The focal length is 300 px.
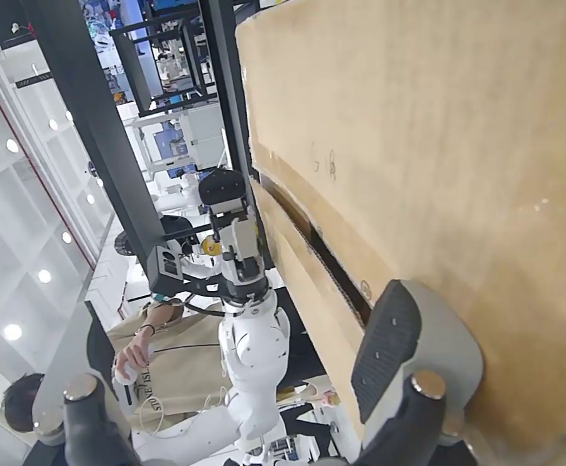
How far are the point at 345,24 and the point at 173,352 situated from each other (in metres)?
1.022

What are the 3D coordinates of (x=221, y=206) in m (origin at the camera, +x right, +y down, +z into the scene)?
(-0.076, -0.032, 0.364)

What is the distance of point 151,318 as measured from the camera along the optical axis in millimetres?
945

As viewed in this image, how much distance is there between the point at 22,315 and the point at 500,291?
546.9 centimetres

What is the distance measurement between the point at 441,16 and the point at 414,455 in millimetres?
99

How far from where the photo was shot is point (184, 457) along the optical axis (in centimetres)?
52.3

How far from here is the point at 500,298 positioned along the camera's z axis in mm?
74

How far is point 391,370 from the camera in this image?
0.263 feet

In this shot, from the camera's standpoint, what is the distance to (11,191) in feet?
13.396

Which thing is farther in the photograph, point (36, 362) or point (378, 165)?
point (36, 362)

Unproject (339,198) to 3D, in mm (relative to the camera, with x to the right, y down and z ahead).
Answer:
(25, -16, 146)

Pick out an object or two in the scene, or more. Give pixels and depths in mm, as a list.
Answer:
- box (462, 160): 78 mm

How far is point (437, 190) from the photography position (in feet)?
0.287

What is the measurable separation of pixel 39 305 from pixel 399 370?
5555 mm

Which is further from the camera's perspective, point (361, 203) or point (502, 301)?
point (361, 203)

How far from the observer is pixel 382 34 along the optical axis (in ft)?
0.306

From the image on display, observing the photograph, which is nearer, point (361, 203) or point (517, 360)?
point (517, 360)

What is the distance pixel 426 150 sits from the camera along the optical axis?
89 mm
